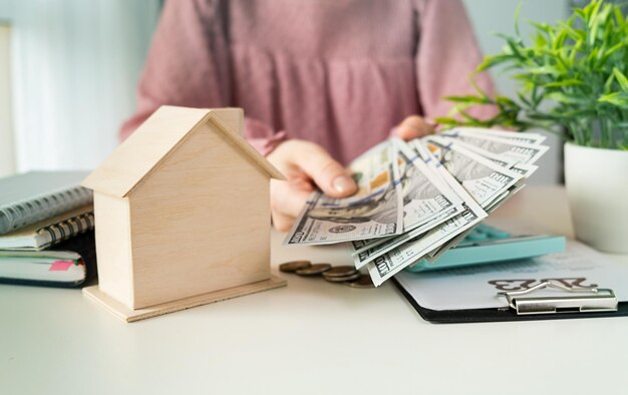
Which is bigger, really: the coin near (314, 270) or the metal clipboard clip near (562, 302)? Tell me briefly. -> That would be the metal clipboard clip.
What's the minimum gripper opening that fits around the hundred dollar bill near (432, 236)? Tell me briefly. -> Roughly 7.0 cm.
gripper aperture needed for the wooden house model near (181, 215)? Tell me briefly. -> About 10.4 cm, judging by the image.
